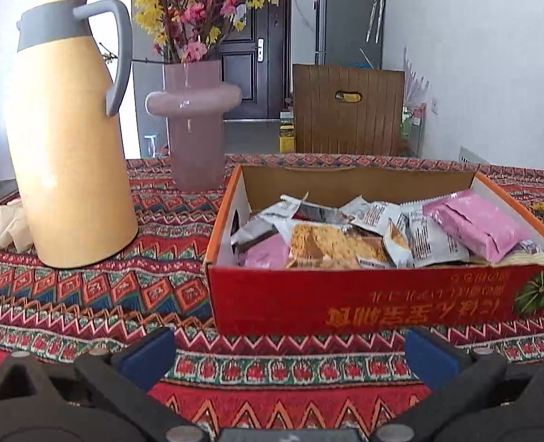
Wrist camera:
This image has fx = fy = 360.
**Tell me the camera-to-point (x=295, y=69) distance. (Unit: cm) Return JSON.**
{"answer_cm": 119.2}

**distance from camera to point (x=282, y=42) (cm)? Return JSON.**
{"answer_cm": 435.8}

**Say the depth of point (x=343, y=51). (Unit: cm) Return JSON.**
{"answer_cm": 282.4}

